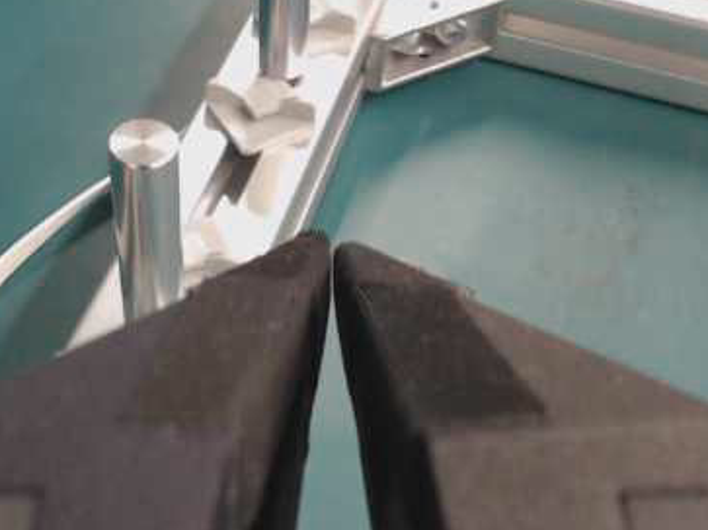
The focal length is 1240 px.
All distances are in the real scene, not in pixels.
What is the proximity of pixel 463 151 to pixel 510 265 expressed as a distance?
4.0 cm

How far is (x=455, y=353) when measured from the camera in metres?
0.112

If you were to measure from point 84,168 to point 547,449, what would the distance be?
0.798ft

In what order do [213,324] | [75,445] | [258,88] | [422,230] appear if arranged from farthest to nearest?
[422,230] → [258,88] → [213,324] → [75,445]

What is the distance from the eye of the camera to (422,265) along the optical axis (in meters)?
0.307

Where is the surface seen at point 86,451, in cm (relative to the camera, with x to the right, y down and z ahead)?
(-1.9, 1.3, 9.0)

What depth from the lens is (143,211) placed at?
21.5 centimetres

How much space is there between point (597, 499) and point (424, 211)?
0.230 m

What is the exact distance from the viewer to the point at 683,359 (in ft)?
0.971

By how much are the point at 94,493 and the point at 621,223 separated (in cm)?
25.2

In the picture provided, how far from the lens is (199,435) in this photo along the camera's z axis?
9.1cm

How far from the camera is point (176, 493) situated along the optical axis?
8.9 centimetres

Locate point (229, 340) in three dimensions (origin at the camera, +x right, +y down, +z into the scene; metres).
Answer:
(-0.011, 0.007, 0.113)

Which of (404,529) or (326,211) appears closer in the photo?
(404,529)

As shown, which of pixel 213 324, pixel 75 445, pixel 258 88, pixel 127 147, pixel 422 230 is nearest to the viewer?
pixel 75 445

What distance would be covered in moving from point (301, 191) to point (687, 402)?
19.4 centimetres

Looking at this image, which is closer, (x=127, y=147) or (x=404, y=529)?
(x=404, y=529)

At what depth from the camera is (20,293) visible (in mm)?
290

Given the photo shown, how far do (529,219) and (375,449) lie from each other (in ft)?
0.625

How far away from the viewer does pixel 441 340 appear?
0.381 feet

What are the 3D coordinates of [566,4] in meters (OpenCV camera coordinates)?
(0.058, -0.071, 0.339)

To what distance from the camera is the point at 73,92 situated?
33.5 centimetres

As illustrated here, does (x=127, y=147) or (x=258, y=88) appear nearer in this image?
(x=127, y=147)
